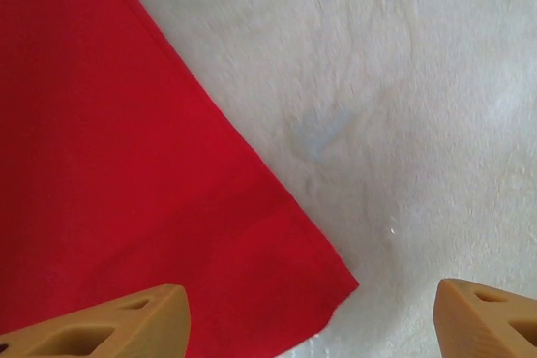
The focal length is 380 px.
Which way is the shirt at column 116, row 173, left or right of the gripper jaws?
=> Left
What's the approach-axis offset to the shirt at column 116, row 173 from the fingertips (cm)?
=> Approx. 2.6cm
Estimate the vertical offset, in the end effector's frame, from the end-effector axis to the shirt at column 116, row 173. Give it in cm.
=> Up 2.1cm
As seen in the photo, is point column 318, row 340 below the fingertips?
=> Yes
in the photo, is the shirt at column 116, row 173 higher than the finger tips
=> Yes
